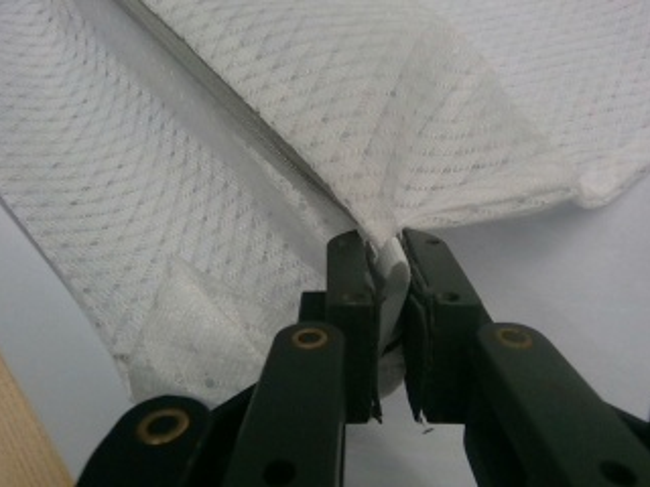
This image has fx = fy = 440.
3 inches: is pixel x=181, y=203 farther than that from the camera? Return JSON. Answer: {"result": true}
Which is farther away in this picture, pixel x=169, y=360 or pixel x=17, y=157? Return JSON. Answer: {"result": "pixel x=17, y=157"}
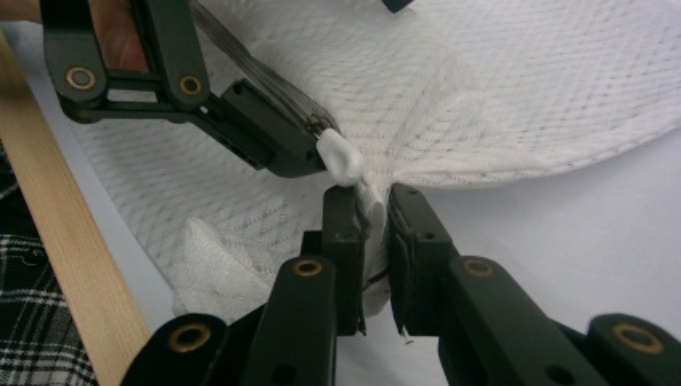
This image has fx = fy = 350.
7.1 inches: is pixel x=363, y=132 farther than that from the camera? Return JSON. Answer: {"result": false}
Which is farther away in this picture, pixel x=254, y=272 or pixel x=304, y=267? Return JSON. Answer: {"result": "pixel x=254, y=272"}
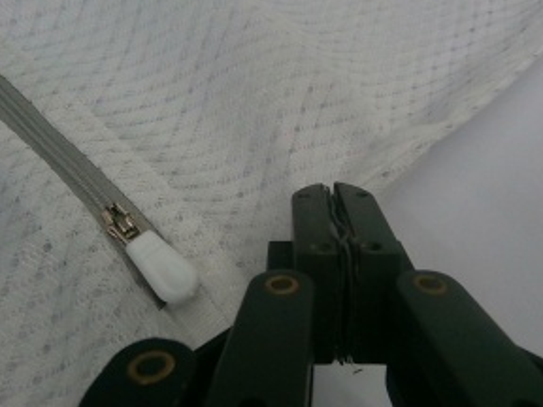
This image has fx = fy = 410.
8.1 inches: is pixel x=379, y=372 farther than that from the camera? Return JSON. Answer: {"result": false}
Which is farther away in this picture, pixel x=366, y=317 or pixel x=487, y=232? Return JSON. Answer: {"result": "pixel x=487, y=232"}
